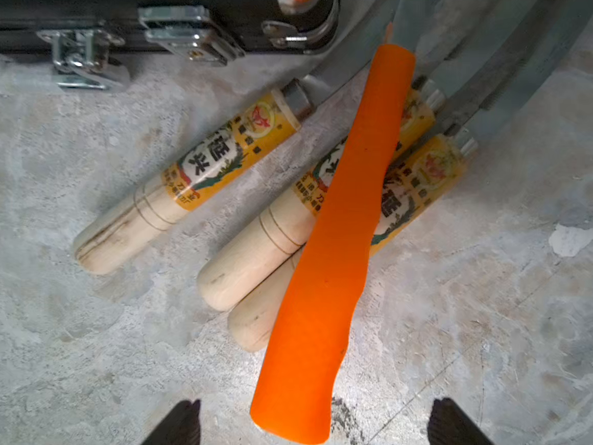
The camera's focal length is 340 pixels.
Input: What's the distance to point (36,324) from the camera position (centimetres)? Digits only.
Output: 21
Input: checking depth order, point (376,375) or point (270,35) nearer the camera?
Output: point (270,35)
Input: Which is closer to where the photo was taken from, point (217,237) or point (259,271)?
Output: point (259,271)
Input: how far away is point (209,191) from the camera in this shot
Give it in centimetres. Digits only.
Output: 17
